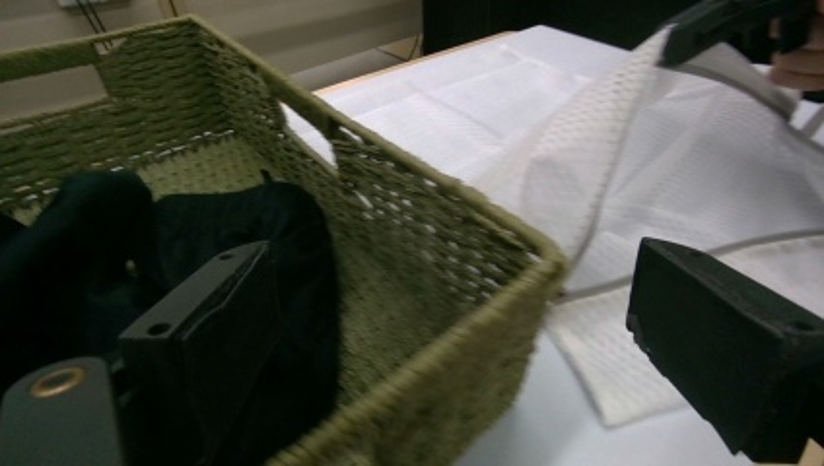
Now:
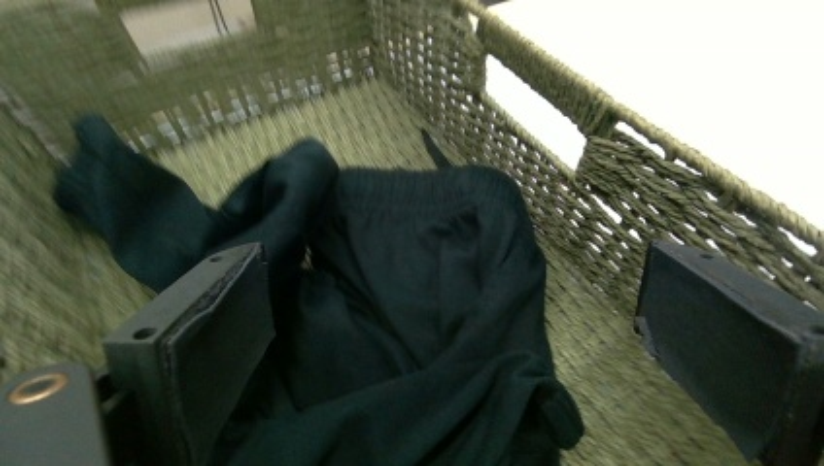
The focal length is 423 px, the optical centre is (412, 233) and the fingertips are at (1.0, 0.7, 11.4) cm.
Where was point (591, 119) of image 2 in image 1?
[324, 126]
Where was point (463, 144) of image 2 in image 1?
[292, 177]
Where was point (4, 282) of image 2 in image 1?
out of view
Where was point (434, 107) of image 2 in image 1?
[269, 151]
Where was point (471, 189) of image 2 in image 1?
[263, 199]
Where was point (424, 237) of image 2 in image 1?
[223, 242]
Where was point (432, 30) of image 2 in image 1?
[245, 86]
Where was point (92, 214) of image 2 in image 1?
out of view
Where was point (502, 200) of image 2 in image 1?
[283, 203]
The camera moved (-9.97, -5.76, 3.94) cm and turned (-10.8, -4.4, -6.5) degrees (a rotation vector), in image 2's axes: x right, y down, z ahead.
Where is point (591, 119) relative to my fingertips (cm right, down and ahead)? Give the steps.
Same point in image 1: (324, 126)
Lens distortion: small
With the camera's turn undone = (324, 126) rotated by (10.8, 4.4, 6.5) degrees = (370, 30)
Parallax in x = 370 - 591 = -221 px
Pixels from centre = 370 - 412 = -42 px
Depth = (focal length × move right - pixels from centre × move ahead) / parallax = (423 × (-9.97) - (-42) × 3.94) / (-221) = (-4217.31 - (-165.48)) / (-221) = -4051.83 / (-221) = 18.3 cm
Right of the camera = (x - centre x) × depth / focal length = (591 - 412) × 18.3 / 423 = 7.7 cm
Down from the camera = (y - centre y) × depth / focal length = (119 - 233) × 18.3 / 423 = -4.9 cm
From the fingertips = (right, down, depth) - fingertips = (7.7, -4.9, 18.3) - (1.0, 0.7, 11.4) = (6.7, -5.6, 6.9) cm
Is that point where the fingertips would close? no
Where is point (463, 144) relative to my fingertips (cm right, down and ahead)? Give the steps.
Same point in image 1: (292, 177)
Lens distortion: small
With the camera's turn undone = (292, 177) rotated by (10.8, 4.4, 6.5) degrees = (334, 83)
Parallax in x = 334 - 463 = -129 px
Pixels from centre = 334 - 412 = -78 px
Depth = (focal length × move right - pixels from centre × move ahead) / parallax = (423 × (-9.97) - (-78) × 3.94) / (-129) = (-4217.31 - (-307.32)) / (-129) = -3909.99 / (-129) = 30.3 cm
Right of the camera = (x - centre x) × depth / focal length = (463 - 412) × 30.3 / 423 = 3.7 cm
Down from the camera = (y - centre y) × depth / focal length = (144 - 233) × 30.3 / 423 = -6.4 cm
From the fingertips = (right, down, depth) - fingertips = (3.7, -6.4, 30.3) - (1.0, 0.7, 11.4) = (2.7, -7.1, 18.9) cm
Is that point where the fingertips would close? no
